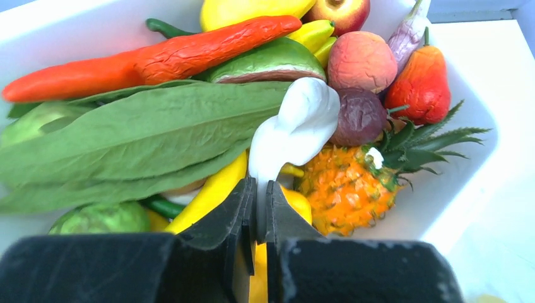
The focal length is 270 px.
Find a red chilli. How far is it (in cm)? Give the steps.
Location: (158, 60)
Edges: (5, 99), (297, 29)
Span in pixels = √((297 - 5)² + (99 - 29)²) = 300 px
Actual span ≈ 22.2 cm
Distance from the camera = focal length · actual span / span in pixels = 270 · 22.2 / 300 = 20.0 cm
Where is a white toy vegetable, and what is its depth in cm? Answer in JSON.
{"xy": [299, 126], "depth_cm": 15.5}
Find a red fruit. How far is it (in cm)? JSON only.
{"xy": [423, 85], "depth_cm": 25.1}
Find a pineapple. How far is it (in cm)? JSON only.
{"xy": [347, 185], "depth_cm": 25.7}
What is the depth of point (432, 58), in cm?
25.9
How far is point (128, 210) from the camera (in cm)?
21.8
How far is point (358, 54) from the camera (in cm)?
24.9
